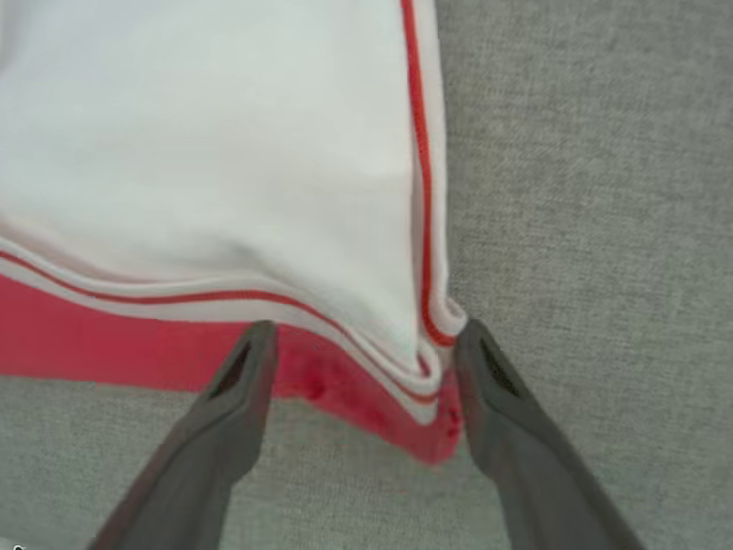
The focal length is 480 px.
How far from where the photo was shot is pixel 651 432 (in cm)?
12.2

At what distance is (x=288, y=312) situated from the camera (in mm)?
117

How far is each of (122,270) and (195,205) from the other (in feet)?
0.09

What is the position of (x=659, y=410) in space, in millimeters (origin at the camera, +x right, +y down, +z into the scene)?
(73, 34, 121)

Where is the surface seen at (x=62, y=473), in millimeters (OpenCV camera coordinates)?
(-94, 61, 140)

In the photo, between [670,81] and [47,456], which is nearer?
[670,81]

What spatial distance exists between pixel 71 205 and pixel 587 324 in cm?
12.9

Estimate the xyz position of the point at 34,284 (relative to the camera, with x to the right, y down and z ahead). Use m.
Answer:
(-0.087, 0.002, 0.121)

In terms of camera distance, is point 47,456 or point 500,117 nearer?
point 500,117

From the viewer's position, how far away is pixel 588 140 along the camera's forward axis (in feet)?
0.37

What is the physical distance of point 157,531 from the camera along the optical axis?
0.193 feet

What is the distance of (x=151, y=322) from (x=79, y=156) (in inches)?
1.75

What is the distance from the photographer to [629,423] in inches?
4.81

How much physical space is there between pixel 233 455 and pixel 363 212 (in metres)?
0.06

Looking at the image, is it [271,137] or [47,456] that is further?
[47,456]

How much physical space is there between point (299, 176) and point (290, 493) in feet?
0.29

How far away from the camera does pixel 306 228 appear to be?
111mm

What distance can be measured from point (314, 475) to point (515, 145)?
0.10 m

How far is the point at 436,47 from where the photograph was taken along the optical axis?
10.7 centimetres

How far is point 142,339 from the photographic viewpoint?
0.12 metres

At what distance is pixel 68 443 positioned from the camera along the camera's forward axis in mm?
137
